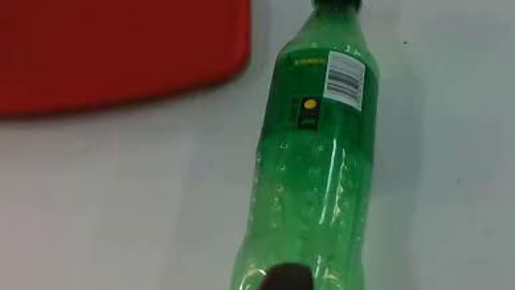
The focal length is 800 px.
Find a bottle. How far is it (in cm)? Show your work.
Pixel: (311, 187)
Opposite edges: (257, 149), (371, 171)
Size in pixels = sqrt((371 - 257)^2 + (171 - 149)^2) = 116 px
Physical size: about 6.1 cm
Distance = focal length * physical size / size in pixels = 800 * 6.1 / 116 = 42.1 cm
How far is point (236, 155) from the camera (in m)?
0.479
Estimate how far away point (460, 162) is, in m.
0.469
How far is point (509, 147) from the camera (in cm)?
47.5
